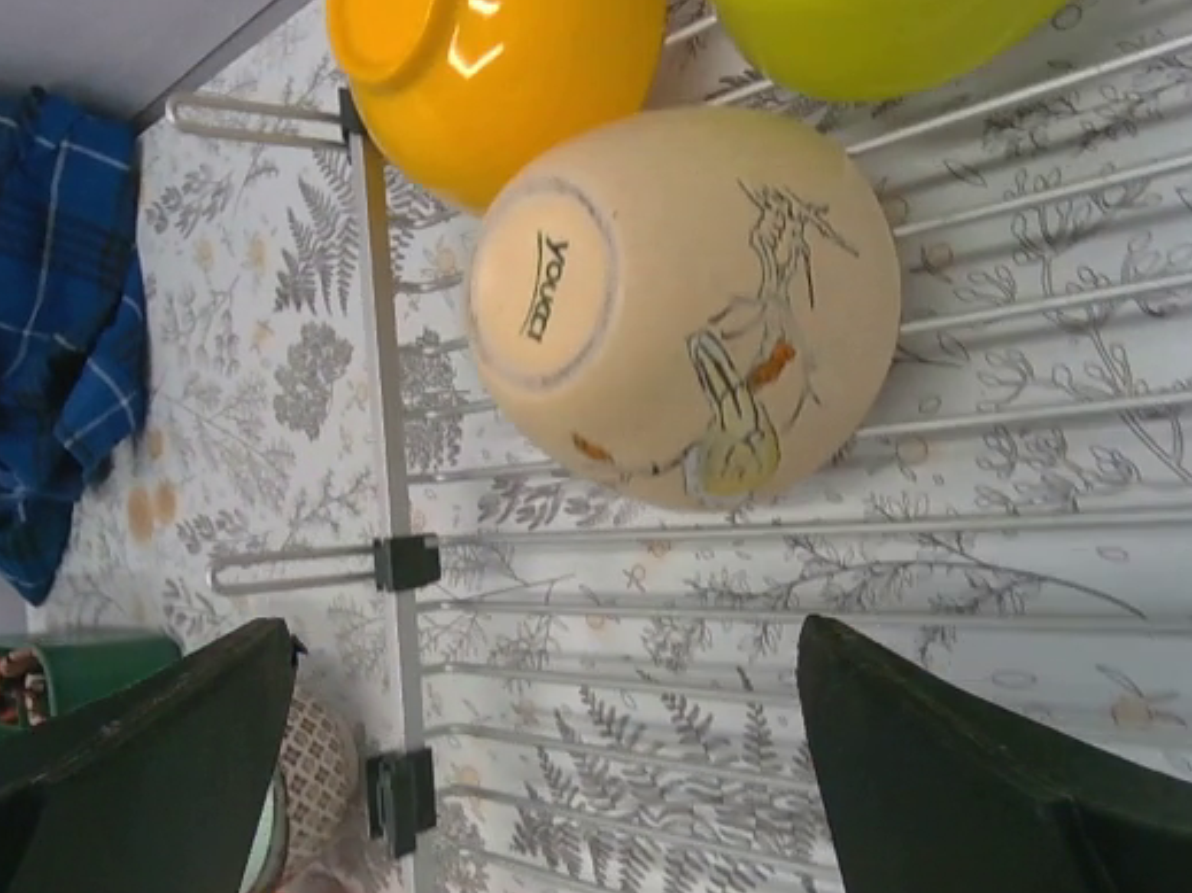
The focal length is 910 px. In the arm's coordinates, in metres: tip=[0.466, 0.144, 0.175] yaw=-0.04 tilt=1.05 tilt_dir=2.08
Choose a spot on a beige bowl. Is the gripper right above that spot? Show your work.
Beige bowl: pixel (690, 308)
Spot straight below the gripper: (907, 573)
Offset right in the image ≈ -0.012 m
Offset up in the image ≈ 0.065 m
Image right, in the arm's axes = (cos(yaw), sin(yaw)) = (cos(-0.04), sin(-0.04)) = (0.999, -0.040)
Image up, in the arm's axes = (-sin(yaw), cos(yaw)) = (0.040, 0.999)
Move = offset right × image right + offset up × image up = -0.012 × (0.999, -0.040) + 0.065 × (0.040, 0.999) = (-0.009, 0.065) m
Goal = tip + move = (0.466, 0.144) + (-0.009, 0.065) = (0.457, 0.209) m
Length of the move = √((-0.009)² + 0.065²) = 0.066 m
Lined up (within 0.02 m)? 0.066 ≥ 0.02, so no
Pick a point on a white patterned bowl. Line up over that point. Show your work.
White patterned bowl: pixel (308, 765)
Spot straight below the gripper: (907, 573)
Offset right in the image ≈ -0.248 m
Offset up in the image ≈ -0.099 m
Image right, in the arm's axes = (cos(yaw), sin(yaw)) = (cos(-0.04), sin(-0.04)) = (0.999, -0.040)
Image up, in the arm's axes = (-sin(yaw), cos(yaw)) = (0.040, 0.999)
Move = offset right × image right + offset up × image up = -0.248 × (0.999, -0.040) + (-0.099) × (0.040, 0.999) = (-0.252, -0.089) m
Goal = tip + move = (0.466, 0.144) + (-0.252, -0.089) = (0.214, 0.055) m
Length of the move = √((-0.252)² + (-0.089)²) = 0.267 m
Already lined up (within 0.02 m)? 0.267 ≥ 0.02, so no
